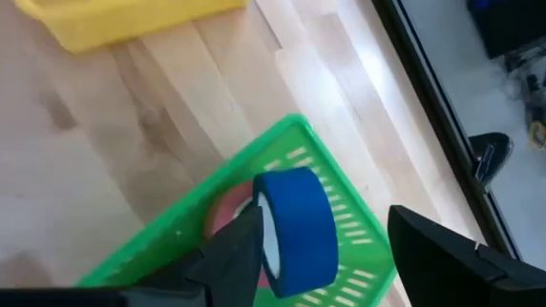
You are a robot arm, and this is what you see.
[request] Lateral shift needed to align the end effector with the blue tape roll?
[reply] 12 mm to the left
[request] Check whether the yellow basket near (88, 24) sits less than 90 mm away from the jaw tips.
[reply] No
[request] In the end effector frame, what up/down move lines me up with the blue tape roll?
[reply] 7 mm down
